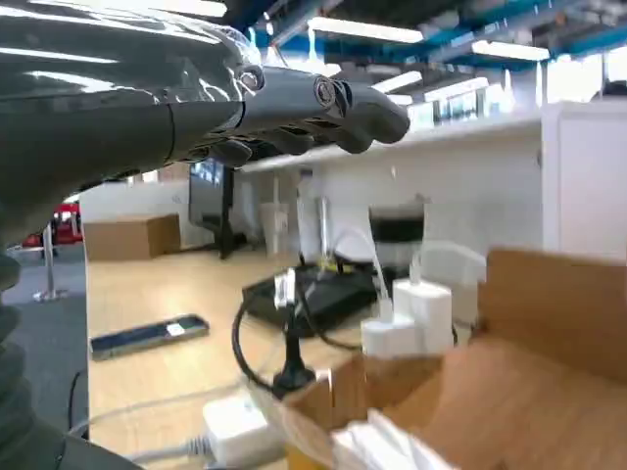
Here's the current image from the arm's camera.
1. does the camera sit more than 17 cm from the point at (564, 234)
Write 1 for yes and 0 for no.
1
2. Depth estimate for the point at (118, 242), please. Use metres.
1.215 m
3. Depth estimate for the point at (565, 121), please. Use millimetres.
367 mm
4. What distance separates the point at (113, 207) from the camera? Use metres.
1.370 m
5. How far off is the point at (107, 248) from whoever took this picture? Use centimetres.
122.2 cm
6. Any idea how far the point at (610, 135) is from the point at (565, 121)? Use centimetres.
6.6 cm
